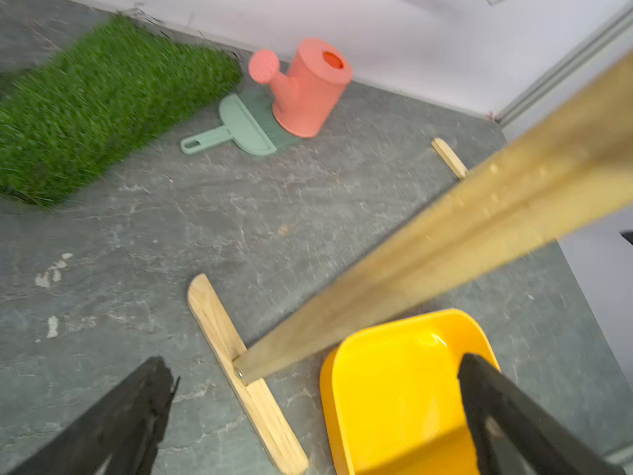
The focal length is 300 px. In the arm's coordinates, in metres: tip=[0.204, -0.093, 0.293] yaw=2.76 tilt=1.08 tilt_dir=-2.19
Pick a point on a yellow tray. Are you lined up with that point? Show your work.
Yellow tray: at (389, 378)
Where the gripper would land if it went straight down: (202, 396)
Gap right in the picture ≈ 0.235 m
Gap up in the picture ≈ 0.020 m
Picture right, in the arm's axes = (cos(yaw), sin(yaw)) = (cos(2.76), sin(2.76)) = (-0.928, 0.372)
Picture up, in the arm's axes = (-sin(yaw), cos(yaw)) = (-0.372, -0.928)
Move = gap right × picture right + gap up × picture up = 0.235 × (-0.928, 0.372) + 0.020 × (-0.372, -0.928) = (-0.226, 0.069) m
Goal = tip + move = (0.204, -0.093) + (-0.226, 0.069) = (-0.022, -0.024) m
Length of the move = √((-0.226)² + 0.069²) = 0.236 m
Lined up (within 0.02 m)? 0.236 ≥ 0.02, so no
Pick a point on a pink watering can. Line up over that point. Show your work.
Pink watering can: at (306, 91)
Where the gripper would land if it went straight down: (202, 396)
Gap right in the picture ≈ 0.077 m
Gap up in the picture ≈ 0.377 m
Picture right, in the arm's axes = (cos(yaw), sin(yaw)) = (cos(2.76), sin(2.76)) = (-0.928, 0.372)
Picture up, in the arm's axes = (-sin(yaw), cos(yaw)) = (-0.372, -0.928)
Move = gap right × picture right + gap up × picture up = 0.077 × (-0.928, 0.372) + 0.377 × (-0.372, -0.928) = (-0.212, -0.321) m
Goal = tip + move = (0.204, -0.093) + (-0.212, -0.321) = (-0.008, -0.414) m
Length of the move = √((-0.212)² + (-0.321)²) = 0.385 m
Lined up already (within 0.02 m)? 0.385 ≥ 0.02, so no
